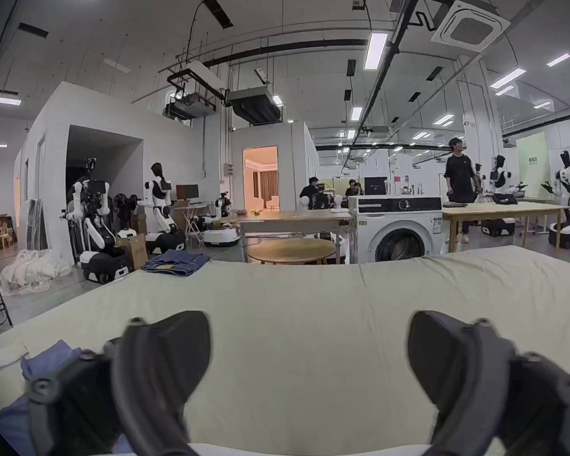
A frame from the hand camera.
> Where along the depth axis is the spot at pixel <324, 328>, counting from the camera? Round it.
0.5 metres
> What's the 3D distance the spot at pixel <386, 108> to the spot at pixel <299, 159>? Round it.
5.3 metres
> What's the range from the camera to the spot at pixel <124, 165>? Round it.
4.1 metres
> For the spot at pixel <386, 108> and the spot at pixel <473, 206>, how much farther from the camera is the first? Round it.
6.2 metres
